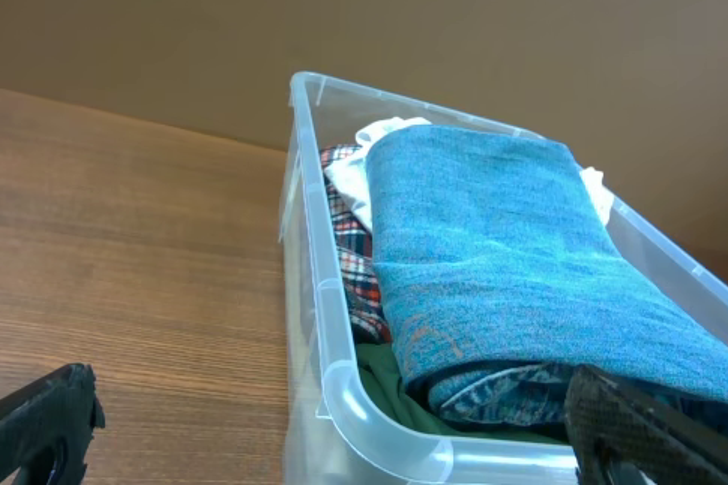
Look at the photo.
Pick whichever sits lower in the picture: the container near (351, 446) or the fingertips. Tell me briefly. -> The container near (351, 446) is lower in the picture.
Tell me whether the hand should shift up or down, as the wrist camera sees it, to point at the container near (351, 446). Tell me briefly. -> Down.
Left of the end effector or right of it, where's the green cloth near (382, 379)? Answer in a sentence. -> I'm going with right.
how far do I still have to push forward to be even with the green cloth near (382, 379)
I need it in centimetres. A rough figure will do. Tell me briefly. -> Close to 11 cm.
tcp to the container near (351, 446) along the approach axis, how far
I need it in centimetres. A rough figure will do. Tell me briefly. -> 3 cm from the fingertips.
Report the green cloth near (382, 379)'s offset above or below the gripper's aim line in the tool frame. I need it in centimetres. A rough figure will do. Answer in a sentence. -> It's 10 cm down in the gripper's frame.
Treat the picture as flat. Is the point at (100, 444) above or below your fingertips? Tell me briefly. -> In the picture, the point at (100, 444) is below the fingertips.
